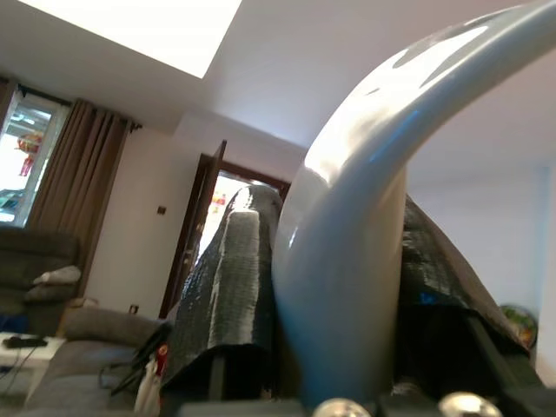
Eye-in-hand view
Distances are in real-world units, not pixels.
Give an estimate of the distance between the spot at pixel 518,22 and the spot at pixel 315,384.
=> 79 millimetres.
From the camera's point of view, is the spot at pixel 238,403 more than 100 millimetres away? Reply YES or NO.
=> NO.
How far away from the viewer does the spot at pixel 518,22 sit?
=> 69 millimetres.
How much distance lies between the spot at pixel 366,181 and the spot at pixel 383,356, point to point?
=> 31 millimetres.
What's the camera's distance to the spot at pixel 383,356?
=> 61 millimetres.
Guess how far the spot at pixel 224,405 is from the lens.
=> 62 millimetres.
Let me know the depth of the spot at pixel 254,215.
=> 70 millimetres.
